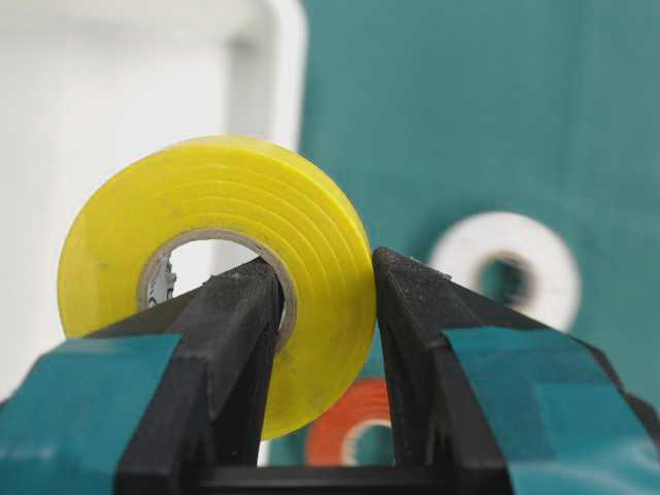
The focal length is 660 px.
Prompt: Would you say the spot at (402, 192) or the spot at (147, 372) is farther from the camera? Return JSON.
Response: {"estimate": "spot at (402, 192)"}

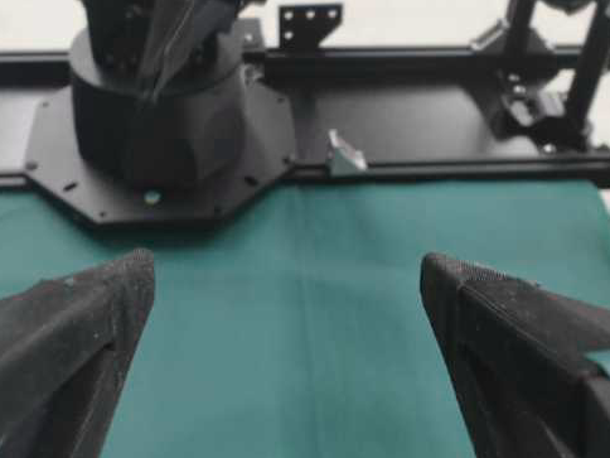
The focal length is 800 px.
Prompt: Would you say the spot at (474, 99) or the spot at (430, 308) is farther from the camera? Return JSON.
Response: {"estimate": "spot at (474, 99)"}

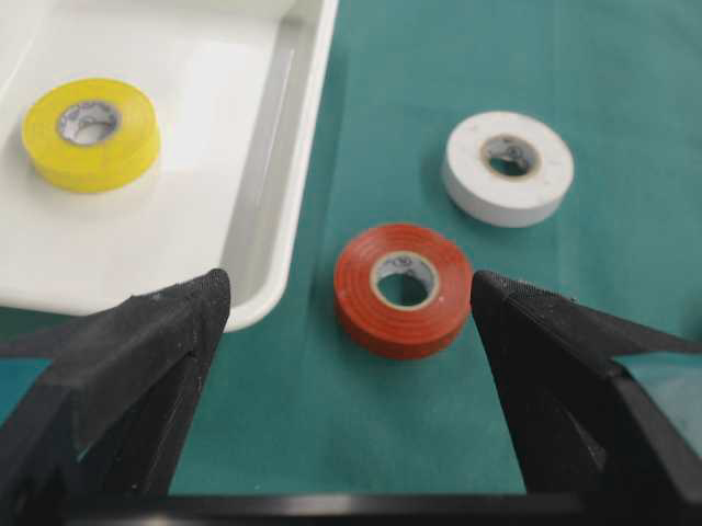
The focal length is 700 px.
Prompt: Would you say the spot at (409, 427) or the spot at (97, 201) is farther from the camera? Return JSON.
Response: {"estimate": "spot at (97, 201)"}

